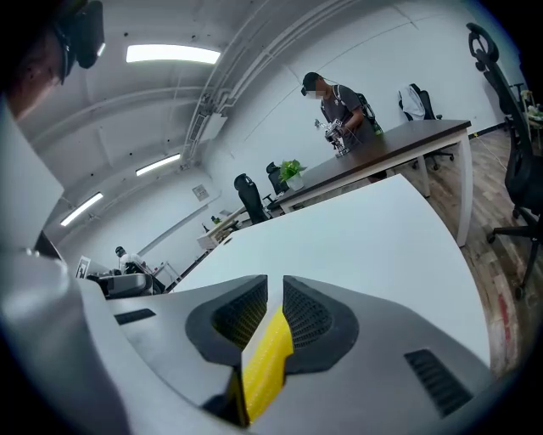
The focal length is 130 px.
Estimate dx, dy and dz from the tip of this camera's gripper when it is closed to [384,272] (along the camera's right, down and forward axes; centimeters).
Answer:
(15.0, 2.2, 1.8)

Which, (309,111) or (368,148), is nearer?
(368,148)

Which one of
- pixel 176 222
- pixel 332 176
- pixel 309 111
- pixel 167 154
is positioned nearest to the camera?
pixel 332 176

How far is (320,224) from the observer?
1.055 ft

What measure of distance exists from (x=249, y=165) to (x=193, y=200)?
2.683 m

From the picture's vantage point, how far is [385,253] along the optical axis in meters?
0.144

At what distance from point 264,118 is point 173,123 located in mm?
2404

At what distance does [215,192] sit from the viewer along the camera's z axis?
5210 millimetres

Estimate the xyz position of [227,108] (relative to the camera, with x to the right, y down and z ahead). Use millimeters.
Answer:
(-1203, -2824, 2781)

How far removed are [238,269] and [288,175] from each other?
2.098 feet

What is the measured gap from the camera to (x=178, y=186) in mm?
4169

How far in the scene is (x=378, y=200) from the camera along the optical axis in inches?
9.52

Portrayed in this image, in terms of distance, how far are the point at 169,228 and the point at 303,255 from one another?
497.0cm

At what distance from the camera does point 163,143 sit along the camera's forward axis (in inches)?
109.54

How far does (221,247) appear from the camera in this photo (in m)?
0.683

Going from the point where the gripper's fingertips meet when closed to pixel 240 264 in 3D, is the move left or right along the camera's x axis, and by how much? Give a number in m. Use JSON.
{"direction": "left", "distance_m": 0.097}

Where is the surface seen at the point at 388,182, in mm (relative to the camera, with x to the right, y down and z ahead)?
(304, -82, 266)

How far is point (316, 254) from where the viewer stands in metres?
0.242

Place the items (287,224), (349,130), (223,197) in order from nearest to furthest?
(287,224)
(349,130)
(223,197)

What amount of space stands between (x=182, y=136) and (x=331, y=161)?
4.334m

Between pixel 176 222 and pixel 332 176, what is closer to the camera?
pixel 332 176

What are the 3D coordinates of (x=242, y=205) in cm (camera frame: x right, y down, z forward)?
(-114.6, -31.8, 475.8)

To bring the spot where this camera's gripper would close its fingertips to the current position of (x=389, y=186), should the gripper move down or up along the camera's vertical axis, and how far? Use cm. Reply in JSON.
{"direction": "up", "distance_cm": 12.0}

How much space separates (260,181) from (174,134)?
294.3 centimetres

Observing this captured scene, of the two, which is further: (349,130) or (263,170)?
(263,170)

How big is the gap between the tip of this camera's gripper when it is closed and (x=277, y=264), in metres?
0.194

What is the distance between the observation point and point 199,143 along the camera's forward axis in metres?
3.690
